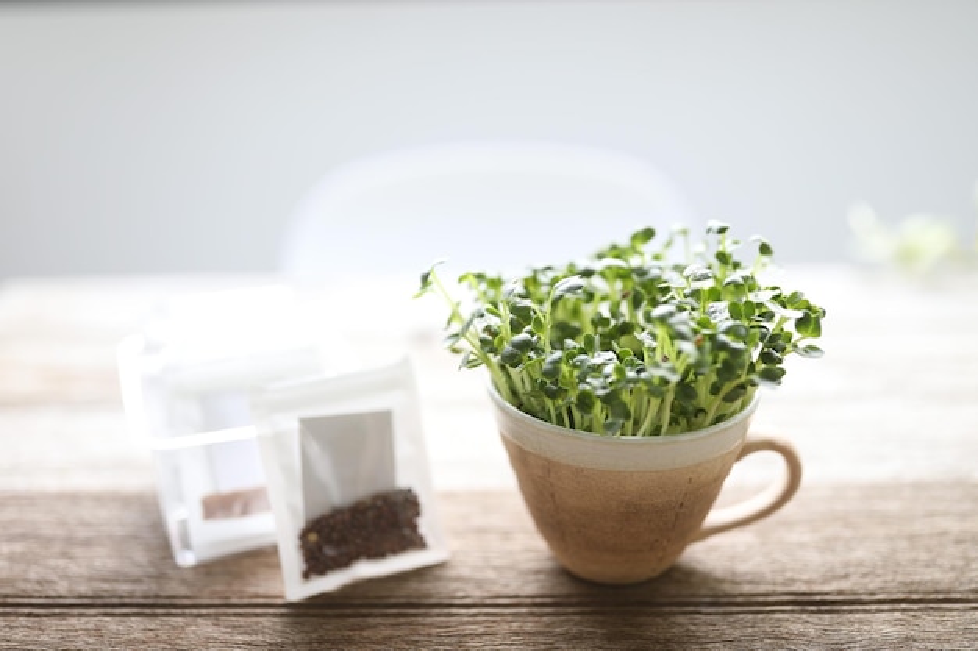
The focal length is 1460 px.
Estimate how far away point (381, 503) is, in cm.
57.6
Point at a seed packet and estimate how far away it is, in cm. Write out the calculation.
Pixel: (213, 408)
Edge pixels: (191, 564), (235, 289)
Size in the image = √((235 − 191)² + (564 − 289)²) = 278 px
Physical size ≈ 11.1 cm
Distance = focal length × physical size ÷ size in the image = 1460 × 11.1 ÷ 278 = 58.3 cm
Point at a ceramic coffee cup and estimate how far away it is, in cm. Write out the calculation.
Pixel: (633, 492)
Edge pixels: (521, 489), (795, 489)
Size in the image = 795 − 521 = 274 px
Physical size ≈ 10.0 cm
Distance = focal length × physical size ÷ size in the image = 1460 × 10.0 ÷ 274 = 53.3 cm
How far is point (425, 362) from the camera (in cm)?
74.3
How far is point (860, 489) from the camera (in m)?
0.63
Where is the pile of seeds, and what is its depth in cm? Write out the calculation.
Pixel: (361, 531)
Edge pixels: (302, 554), (421, 509)
Size in the image = √((421 − 302)² + (554 − 509)²) = 127 px
Physical size ≈ 5.0 cm
Distance = focal length × physical size ÷ size in the image = 1460 × 5.0 ÷ 127 = 57.5 cm
